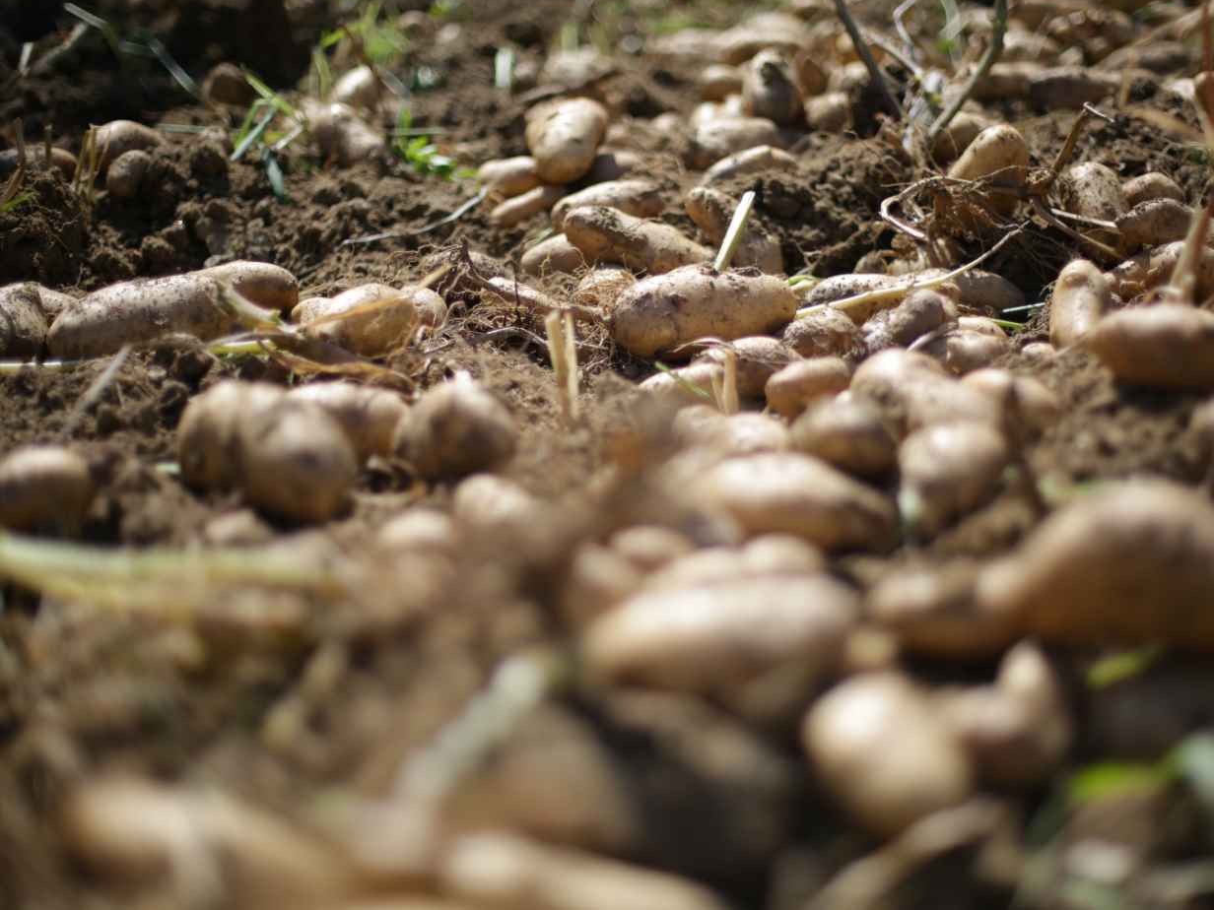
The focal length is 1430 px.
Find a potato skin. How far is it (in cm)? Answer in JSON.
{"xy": [699, 308], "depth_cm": 76.2}
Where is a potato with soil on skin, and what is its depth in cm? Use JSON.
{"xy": [1159, 573], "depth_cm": 46.7}
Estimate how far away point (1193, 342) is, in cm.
56.6
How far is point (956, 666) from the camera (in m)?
0.494
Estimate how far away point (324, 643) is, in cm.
47.7
